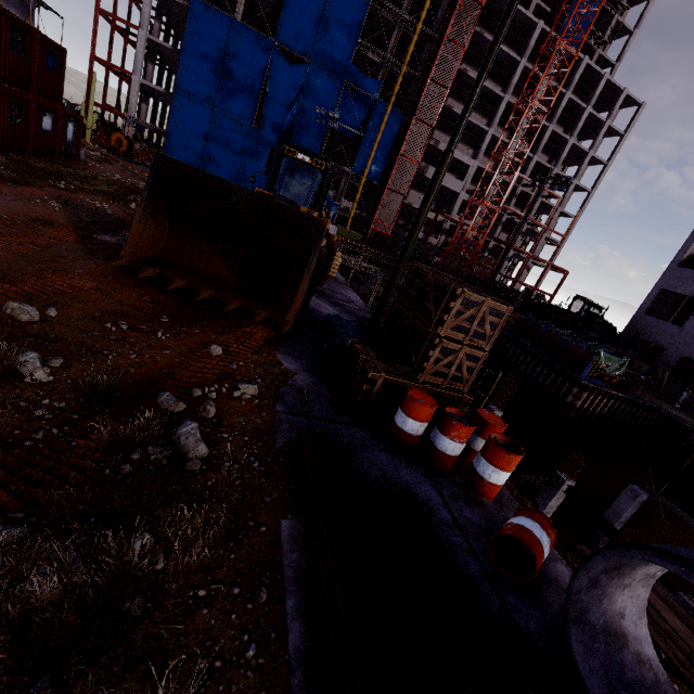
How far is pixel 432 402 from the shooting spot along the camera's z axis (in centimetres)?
571

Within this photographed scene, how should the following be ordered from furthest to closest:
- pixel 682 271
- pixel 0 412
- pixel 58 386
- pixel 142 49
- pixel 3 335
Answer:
pixel 142 49, pixel 682 271, pixel 3 335, pixel 58 386, pixel 0 412

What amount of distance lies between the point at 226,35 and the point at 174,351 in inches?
1707

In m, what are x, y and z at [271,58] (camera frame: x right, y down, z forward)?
(-7.80, -29.90, 35.91)

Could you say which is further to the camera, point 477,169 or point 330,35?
point 477,169

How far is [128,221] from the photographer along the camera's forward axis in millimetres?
12500

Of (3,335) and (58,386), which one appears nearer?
(58,386)

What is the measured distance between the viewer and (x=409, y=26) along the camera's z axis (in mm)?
38719

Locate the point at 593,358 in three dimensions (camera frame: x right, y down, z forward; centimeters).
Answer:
(1290, 60, 1814)

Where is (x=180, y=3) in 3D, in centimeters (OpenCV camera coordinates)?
(-1658, -3418, 3456)

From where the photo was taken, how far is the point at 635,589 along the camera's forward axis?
3.76m

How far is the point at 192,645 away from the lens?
95.3 inches

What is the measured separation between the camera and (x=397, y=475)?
16.8 feet

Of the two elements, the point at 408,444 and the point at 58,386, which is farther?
the point at 408,444

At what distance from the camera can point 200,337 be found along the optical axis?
6441 millimetres

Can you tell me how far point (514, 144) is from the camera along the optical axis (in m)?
46.8

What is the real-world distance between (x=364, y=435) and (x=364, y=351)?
5.75 ft

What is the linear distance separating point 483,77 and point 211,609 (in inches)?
490

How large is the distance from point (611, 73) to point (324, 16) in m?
42.6

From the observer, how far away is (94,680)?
215 cm

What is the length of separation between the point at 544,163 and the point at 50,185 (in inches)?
2232

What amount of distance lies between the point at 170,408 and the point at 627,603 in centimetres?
580

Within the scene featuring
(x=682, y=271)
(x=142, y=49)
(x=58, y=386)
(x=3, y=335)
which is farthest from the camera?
(x=142, y=49)
